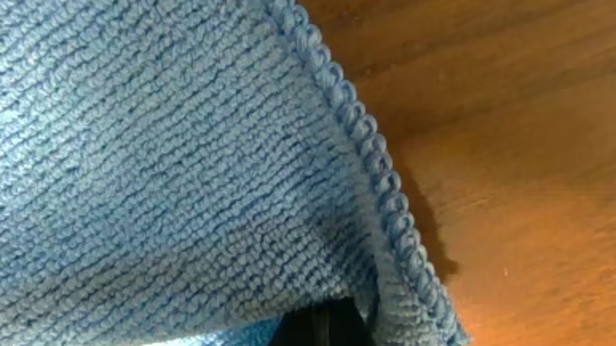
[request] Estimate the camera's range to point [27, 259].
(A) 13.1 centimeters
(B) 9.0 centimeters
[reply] B
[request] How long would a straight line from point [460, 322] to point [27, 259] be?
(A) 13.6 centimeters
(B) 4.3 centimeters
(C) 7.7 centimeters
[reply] C
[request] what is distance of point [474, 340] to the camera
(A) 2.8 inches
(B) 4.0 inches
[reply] B
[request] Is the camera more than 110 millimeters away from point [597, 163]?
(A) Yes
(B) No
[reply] B
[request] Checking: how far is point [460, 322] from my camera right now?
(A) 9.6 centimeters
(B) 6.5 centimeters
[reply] A
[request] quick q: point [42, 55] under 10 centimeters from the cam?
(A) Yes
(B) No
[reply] A
